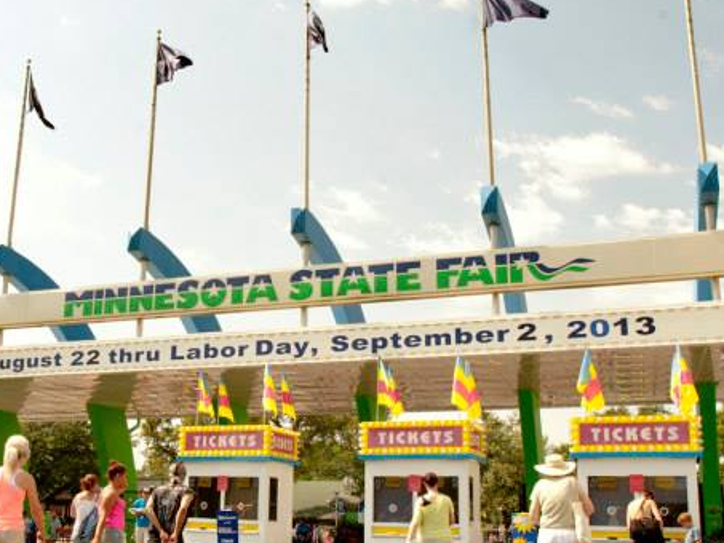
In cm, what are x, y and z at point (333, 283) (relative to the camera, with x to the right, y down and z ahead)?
(-79, 34, 2328)

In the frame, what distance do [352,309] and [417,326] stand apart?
3.45 m

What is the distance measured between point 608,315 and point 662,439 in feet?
14.4

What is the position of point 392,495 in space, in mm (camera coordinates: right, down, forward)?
(587, 4443, 17247)

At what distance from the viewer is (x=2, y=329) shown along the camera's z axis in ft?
86.6

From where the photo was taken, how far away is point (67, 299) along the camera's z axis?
25.8 metres

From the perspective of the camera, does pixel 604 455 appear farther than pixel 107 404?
No

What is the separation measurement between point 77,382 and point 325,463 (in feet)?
144

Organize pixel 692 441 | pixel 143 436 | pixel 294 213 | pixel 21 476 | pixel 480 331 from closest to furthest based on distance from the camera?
pixel 21 476, pixel 692 441, pixel 480 331, pixel 294 213, pixel 143 436

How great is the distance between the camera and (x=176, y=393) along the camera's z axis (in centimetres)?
2721

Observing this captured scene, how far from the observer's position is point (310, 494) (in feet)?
151

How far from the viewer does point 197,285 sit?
2447 cm

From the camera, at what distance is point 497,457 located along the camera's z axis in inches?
2383

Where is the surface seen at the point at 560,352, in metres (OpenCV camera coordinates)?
(4.43, 1.86, 20.28)

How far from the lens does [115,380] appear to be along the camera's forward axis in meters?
25.1

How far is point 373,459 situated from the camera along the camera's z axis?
17.3 metres

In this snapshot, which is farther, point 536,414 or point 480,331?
point 536,414

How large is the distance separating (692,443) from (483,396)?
12.0 meters

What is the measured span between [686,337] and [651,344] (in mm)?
701

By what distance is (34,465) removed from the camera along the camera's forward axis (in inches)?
1802

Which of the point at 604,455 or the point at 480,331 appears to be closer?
the point at 604,455

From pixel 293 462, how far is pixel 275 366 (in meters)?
3.70

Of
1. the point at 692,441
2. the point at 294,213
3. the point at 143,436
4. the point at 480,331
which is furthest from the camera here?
the point at 143,436
